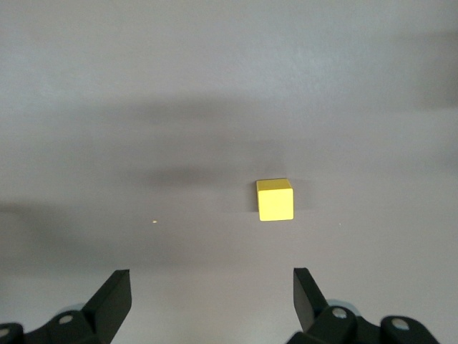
| camera range to the yellow block | 404 mm |
| the yellow block grasp width | 52 mm |
